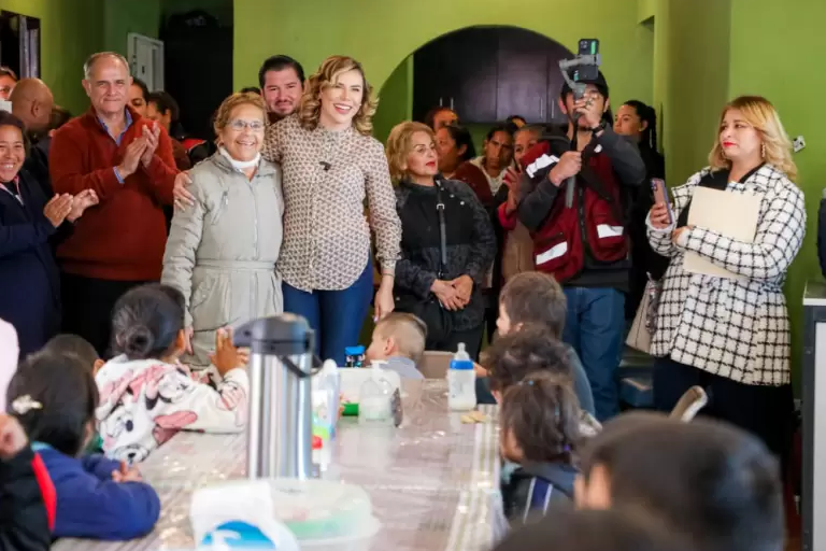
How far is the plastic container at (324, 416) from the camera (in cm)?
273.2
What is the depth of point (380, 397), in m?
2.959
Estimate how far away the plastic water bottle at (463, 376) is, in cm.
306.6
